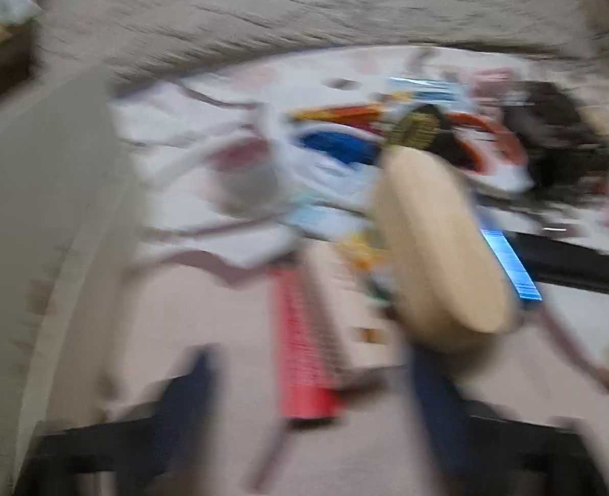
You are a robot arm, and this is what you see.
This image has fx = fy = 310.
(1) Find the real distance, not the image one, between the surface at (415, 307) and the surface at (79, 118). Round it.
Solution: 17 centimetres.
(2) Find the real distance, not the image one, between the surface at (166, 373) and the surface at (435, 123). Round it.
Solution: 18 centimetres.
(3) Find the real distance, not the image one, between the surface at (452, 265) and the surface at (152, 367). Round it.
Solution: 13 centimetres.
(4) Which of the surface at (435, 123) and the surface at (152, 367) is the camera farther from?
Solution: The surface at (435, 123).
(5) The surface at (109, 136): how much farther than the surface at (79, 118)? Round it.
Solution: 3 centimetres.
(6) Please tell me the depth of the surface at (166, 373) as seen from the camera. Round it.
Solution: 12 centimetres.
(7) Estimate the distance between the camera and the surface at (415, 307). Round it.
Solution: 11 centimetres.
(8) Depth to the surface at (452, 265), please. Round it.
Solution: 10 centimetres.
